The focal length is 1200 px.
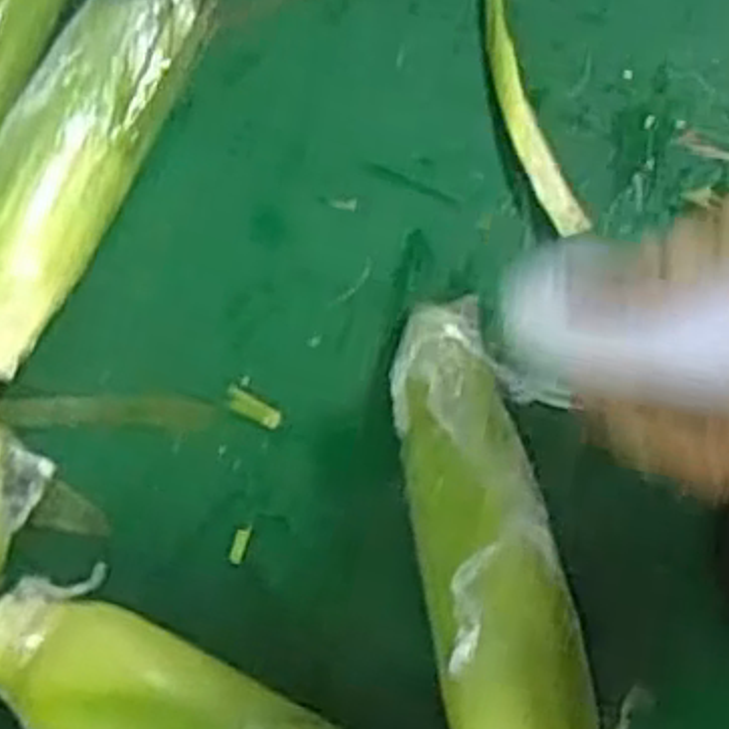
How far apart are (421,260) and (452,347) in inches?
2.63

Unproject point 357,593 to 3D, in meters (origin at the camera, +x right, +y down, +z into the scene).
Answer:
(-0.002, 0.099, 0.551)

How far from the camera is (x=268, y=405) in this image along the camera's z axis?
56.1cm

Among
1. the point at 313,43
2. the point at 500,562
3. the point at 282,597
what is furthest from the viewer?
the point at 313,43

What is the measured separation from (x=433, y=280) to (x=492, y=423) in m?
0.094

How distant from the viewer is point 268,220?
597 millimetres

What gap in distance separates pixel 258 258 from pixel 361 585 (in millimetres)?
162

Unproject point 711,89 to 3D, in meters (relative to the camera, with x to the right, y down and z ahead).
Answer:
(0.175, -0.138, 0.581)

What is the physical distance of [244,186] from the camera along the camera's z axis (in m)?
0.602

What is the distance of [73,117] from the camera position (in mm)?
546

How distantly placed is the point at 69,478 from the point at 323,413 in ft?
0.372

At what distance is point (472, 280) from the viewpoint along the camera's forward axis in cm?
56.5

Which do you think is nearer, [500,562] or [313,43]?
[500,562]

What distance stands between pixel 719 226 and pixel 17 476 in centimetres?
31.4

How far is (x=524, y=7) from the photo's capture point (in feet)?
1.984

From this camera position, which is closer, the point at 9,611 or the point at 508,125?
the point at 9,611

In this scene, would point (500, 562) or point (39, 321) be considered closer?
point (500, 562)

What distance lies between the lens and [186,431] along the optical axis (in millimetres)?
561

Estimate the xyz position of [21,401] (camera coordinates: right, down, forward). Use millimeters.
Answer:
(-153, 15, 571)

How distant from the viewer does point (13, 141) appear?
54.6cm

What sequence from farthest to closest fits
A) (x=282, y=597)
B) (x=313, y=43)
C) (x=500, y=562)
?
(x=313, y=43) > (x=282, y=597) > (x=500, y=562)

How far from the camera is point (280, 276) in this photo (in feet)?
1.898

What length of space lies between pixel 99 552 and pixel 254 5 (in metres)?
0.278
